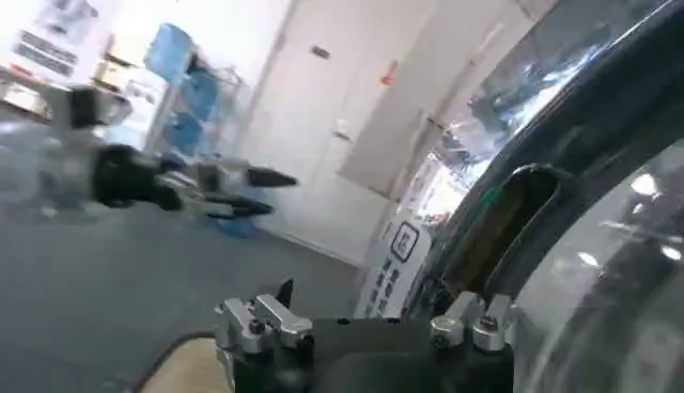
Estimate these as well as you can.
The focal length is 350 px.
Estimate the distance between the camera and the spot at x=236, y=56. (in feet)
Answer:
Approximately 9.4 feet
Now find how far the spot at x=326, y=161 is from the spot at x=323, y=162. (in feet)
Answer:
Approximately 0.1 feet
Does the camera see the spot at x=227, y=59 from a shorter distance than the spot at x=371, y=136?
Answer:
No
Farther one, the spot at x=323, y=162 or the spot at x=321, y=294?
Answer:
The spot at x=323, y=162
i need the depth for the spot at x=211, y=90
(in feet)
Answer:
Approximately 9.1 feet
